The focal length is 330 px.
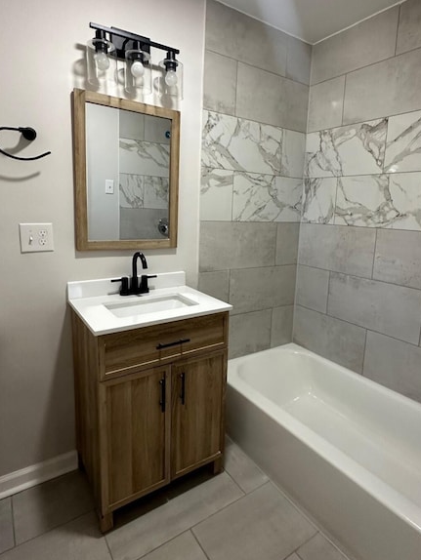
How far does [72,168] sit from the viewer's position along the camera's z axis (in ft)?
5.15

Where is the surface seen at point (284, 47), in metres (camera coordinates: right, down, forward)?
(0.48, -1.50, 2.00)

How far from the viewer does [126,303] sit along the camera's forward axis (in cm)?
172

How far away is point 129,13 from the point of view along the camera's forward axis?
1.56 meters

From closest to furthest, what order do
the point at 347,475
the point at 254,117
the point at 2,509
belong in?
1. the point at 347,475
2. the point at 2,509
3. the point at 254,117

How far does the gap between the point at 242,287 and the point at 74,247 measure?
3.49 feet

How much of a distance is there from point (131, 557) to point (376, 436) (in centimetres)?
141

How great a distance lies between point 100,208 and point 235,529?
5.25ft

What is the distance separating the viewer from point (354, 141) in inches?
76.1

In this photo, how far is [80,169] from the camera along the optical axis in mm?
1567

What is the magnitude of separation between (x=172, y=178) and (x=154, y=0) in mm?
875

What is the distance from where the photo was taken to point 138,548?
1.46m

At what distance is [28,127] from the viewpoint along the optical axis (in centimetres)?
145

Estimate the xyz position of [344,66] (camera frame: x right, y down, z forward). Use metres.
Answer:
(0.83, -1.33, 1.93)

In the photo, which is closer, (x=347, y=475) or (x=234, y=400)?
(x=347, y=475)

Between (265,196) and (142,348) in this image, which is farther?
(265,196)

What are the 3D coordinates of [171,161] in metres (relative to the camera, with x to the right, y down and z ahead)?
(-0.21, -0.65, 1.78)

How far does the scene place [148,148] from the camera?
1720mm

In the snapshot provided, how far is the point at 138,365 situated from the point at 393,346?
1419 millimetres

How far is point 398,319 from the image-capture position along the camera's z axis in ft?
6.02

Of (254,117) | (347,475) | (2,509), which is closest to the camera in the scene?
(347,475)

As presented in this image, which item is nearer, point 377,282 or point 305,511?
point 305,511

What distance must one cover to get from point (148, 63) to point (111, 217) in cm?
79
